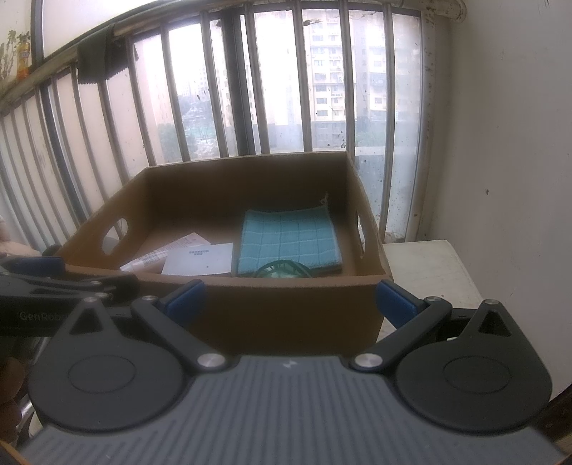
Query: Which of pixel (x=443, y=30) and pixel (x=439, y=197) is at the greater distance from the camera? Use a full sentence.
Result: Of pixel (x=443, y=30) and pixel (x=439, y=197), the one with the larger depth is pixel (x=439, y=197).
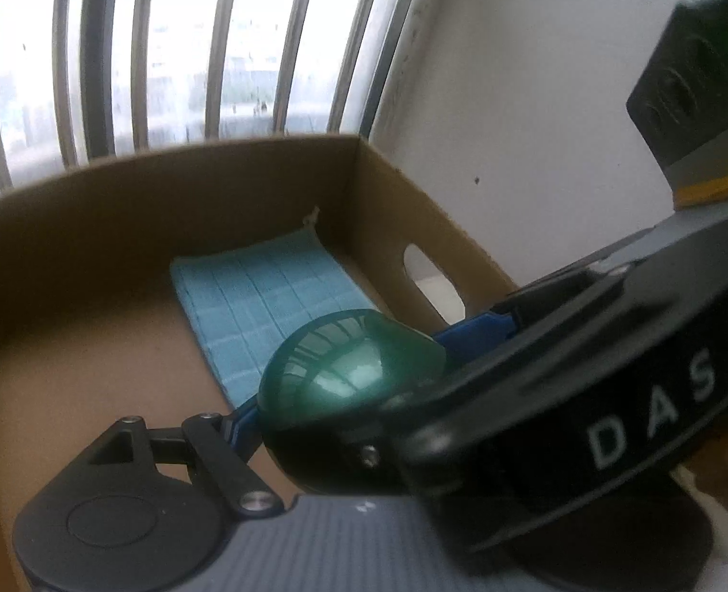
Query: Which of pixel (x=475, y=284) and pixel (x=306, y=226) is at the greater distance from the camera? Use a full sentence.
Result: Of pixel (x=475, y=284) and pixel (x=306, y=226), the one with the larger depth is pixel (x=306, y=226).
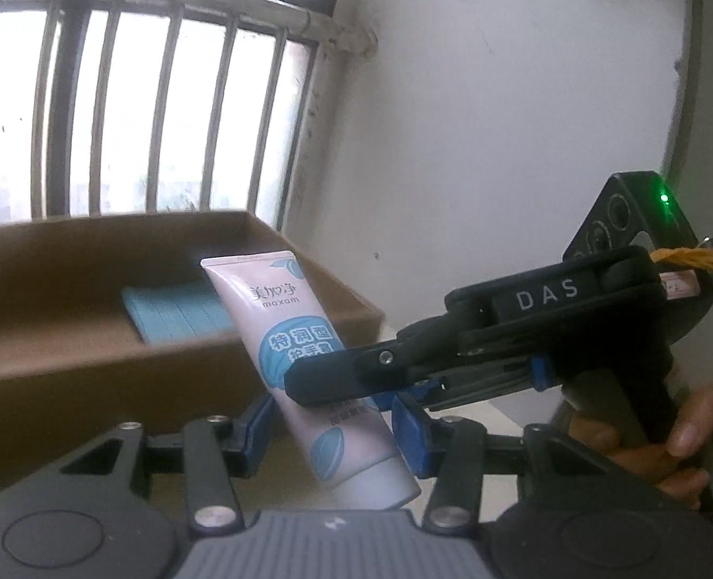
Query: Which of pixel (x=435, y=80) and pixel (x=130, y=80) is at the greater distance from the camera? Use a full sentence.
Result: Of pixel (x=435, y=80) and pixel (x=130, y=80), the one with the larger depth is pixel (x=435, y=80).
